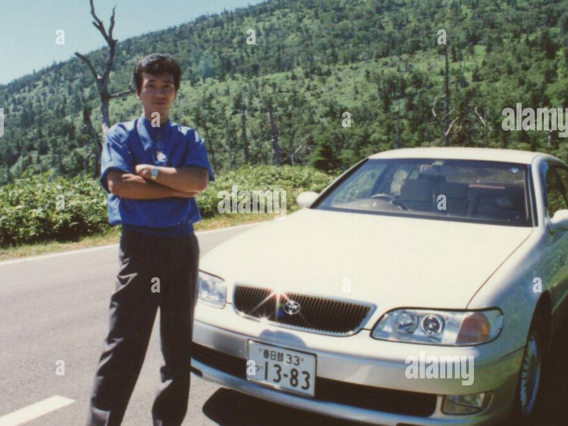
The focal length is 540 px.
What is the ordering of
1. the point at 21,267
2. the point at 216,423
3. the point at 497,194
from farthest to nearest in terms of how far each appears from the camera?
the point at 21,267
the point at 497,194
the point at 216,423

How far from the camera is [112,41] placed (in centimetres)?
1972

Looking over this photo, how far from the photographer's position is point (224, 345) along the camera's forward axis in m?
2.87

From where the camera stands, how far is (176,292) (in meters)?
2.68

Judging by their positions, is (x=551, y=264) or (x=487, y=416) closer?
(x=487, y=416)

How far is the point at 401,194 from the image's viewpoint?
4.19 m

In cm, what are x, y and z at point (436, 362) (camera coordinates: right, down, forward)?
(70, 68, 248)

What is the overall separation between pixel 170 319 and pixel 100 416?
56 cm

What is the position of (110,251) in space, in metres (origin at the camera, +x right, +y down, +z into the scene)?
(-2.94, 0.65, 8.91)

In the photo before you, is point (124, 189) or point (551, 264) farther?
point (551, 264)

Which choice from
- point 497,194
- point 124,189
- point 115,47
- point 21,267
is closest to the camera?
point 124,189

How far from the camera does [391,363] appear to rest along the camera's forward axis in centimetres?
247

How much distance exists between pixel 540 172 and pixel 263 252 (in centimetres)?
234

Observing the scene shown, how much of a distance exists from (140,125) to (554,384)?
3.21 meters

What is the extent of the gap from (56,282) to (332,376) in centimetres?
506

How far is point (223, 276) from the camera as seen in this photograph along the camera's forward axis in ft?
10.1

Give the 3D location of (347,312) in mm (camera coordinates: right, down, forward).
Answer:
(311, 491, 2650)

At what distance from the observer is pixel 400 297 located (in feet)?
8.60

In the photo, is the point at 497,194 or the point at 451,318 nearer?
the point at 451,318

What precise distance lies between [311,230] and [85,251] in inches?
252

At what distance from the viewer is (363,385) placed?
2.53m

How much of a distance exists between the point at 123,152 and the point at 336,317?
4.34ft

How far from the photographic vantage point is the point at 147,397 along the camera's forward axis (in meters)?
3.42
